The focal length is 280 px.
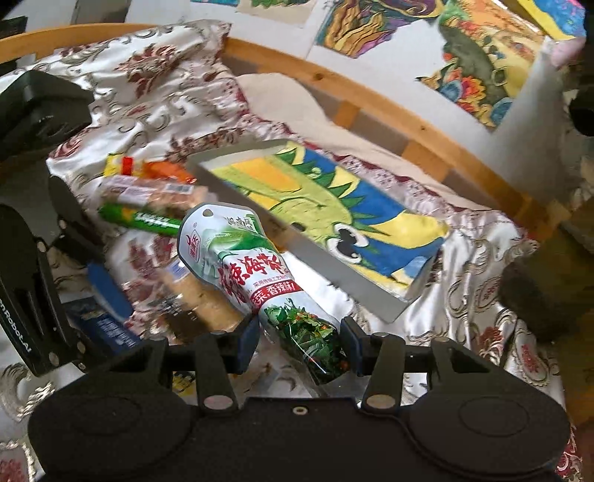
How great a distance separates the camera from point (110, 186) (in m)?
0.25

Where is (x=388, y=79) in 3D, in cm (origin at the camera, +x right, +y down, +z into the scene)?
(22.4, -45.1, 58.0)

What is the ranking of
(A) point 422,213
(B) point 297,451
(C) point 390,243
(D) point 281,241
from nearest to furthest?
(B) point 297,451 < (D) point 281,241 < (C) point 390,243 < (A) point 422,213

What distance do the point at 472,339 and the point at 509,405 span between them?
31.2 cm

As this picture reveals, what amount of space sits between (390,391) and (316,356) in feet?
0.20

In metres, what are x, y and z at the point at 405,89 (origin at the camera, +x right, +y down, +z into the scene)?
(0.267, -0.422, 0.574)

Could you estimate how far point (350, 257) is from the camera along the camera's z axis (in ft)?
1.14

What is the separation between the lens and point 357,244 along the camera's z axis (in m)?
0.38

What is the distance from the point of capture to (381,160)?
0.55m

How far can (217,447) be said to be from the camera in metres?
0.04

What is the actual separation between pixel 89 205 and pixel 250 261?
238 mm

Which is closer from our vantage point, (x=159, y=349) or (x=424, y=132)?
(x=159, y=349)

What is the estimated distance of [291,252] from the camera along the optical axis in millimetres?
313

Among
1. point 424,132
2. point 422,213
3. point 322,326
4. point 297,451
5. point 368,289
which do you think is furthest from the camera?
point 424,132

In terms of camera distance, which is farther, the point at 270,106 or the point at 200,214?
the point at 270,106

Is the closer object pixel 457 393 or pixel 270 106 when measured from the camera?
pixel 457 393

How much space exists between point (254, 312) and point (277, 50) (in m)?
0.75

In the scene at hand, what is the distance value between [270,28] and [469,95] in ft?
1.91

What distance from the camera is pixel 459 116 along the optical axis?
54.8 cm

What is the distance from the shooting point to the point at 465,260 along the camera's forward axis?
396mm

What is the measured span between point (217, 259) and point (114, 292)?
0.438ft

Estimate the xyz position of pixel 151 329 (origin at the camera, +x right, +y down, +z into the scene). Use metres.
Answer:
(-0.127, 0.063, 0.206)

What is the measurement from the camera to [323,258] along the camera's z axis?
29.5cm
